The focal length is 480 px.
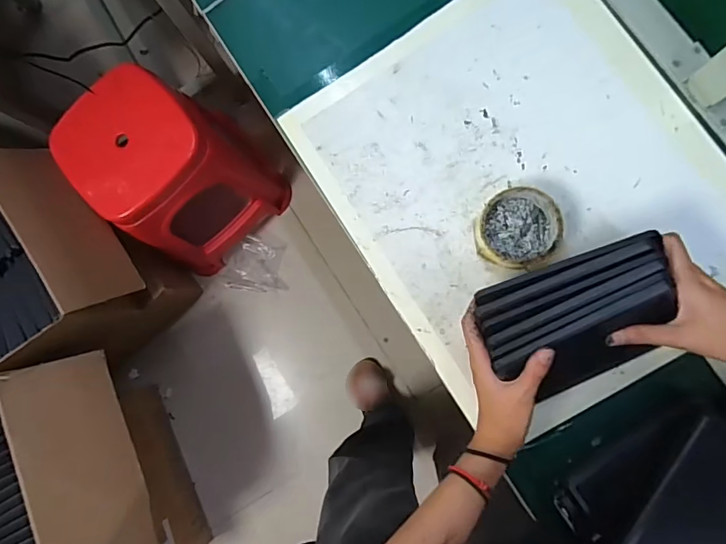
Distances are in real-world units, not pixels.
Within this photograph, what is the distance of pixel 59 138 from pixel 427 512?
94.5 centimetres

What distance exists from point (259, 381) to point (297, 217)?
0.489 m

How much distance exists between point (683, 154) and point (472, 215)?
0.237 metres

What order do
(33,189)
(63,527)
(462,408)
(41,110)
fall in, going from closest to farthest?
(462,408) → (63,527) → (33,189) → (41,110)

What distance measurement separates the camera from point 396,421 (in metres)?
1.273

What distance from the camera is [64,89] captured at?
117.7cm

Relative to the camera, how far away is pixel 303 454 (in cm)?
134.6

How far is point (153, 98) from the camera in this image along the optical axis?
0.913 meters

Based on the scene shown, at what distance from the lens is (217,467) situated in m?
1.362

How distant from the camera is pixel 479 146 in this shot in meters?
0.577

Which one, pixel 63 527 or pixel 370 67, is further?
pixel 63 527

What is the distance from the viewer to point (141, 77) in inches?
36.19

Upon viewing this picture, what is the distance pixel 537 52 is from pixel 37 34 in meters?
1.547

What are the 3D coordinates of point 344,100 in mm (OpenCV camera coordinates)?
(-24, -214, 594)

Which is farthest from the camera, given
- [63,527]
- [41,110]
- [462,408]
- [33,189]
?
[41,110]

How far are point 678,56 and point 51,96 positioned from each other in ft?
4.244

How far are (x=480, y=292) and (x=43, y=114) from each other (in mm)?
1189

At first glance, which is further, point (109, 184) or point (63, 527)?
point (109, 184)

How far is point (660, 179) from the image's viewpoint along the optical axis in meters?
0.559

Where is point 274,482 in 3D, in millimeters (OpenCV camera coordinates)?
(-253, 599, 1350)

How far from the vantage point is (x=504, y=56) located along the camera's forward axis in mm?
581

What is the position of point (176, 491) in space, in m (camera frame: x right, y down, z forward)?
(-0.490, 0.575, 1.223)

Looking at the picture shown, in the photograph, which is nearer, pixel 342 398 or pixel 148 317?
pixel 148 317
